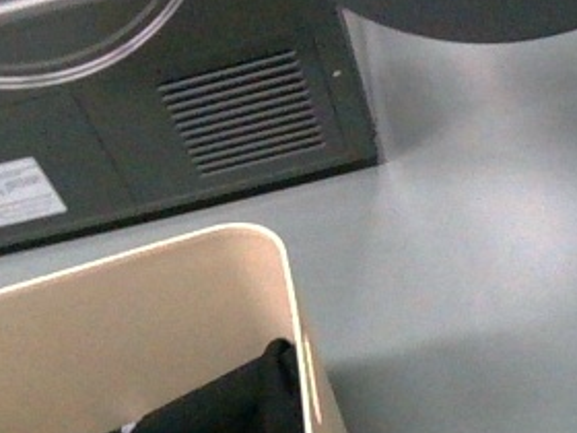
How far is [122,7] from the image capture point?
82.2 centimetres

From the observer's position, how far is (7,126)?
89.5 cm

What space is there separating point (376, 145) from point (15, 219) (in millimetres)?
413

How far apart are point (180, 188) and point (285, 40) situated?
21.3 cm

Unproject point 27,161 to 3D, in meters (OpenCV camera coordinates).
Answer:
(-0.275, -0.057, 0.919)

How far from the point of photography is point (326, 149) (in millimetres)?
918

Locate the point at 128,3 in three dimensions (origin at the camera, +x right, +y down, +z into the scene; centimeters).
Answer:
(-14.9, -20.2, 81.9)

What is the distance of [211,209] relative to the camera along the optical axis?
3.329 ft

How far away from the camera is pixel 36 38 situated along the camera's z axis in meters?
0.843

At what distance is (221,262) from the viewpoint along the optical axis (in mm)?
581

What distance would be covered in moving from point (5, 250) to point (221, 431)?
0.519m

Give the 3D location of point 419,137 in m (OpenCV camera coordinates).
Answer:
(0.162, -0.097, 1.008)

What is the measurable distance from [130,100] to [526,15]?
435mm

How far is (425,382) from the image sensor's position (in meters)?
0.726

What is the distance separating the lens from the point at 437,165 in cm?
96.1

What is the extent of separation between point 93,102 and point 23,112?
0.236ft

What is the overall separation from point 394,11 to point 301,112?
0.238m

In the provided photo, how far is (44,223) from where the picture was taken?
966 mm
